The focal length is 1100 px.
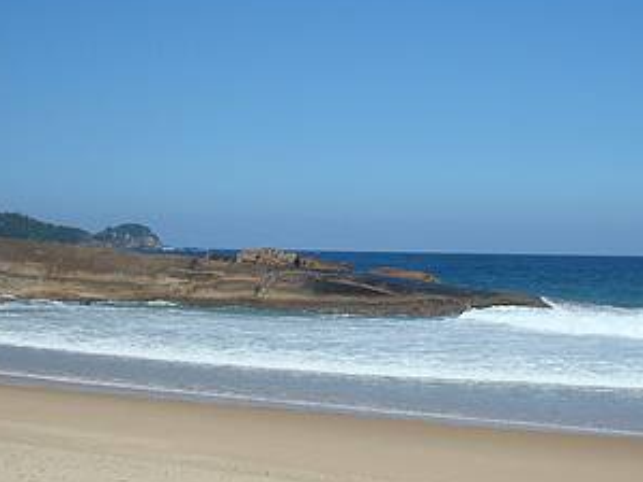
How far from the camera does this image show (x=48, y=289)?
40.5m

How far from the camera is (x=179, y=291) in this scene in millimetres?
40093

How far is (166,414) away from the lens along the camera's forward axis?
15909mm

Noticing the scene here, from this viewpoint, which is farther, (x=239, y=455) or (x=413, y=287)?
(x=413, y=287)

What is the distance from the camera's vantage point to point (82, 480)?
35.7 feet

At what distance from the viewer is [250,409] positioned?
16.6m

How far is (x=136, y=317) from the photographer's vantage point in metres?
34.7

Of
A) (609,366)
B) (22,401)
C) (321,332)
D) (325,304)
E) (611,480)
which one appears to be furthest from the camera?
(325,304)

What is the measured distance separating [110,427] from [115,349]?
35.6 feet

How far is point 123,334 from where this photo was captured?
29.0 m

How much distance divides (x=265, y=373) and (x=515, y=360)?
19.1ft

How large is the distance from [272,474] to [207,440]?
2.31 meters

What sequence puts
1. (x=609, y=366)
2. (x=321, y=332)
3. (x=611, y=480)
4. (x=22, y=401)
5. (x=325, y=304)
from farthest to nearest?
1. (x=325, y=304)
2. (x=321, y=332)
3. (x=609, y=366)
4. (x=22, y=401)
5. (x=611, y=480)

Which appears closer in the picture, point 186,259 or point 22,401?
point 22,401

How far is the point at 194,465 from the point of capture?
12.1 metres

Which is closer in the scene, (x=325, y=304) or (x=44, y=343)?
(x=44, y=343)

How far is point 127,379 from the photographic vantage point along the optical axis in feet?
66.2

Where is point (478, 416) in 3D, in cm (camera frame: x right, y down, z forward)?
(232, 258, 1648)

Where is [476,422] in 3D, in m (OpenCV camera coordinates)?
(2.19, 2.57, 15.79)

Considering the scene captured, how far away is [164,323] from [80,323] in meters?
2.41

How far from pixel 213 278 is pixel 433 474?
93.5ft

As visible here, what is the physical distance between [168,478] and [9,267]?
31.2 metres

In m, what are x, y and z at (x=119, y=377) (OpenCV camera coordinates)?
(-3.73, 2.51, 20.47)
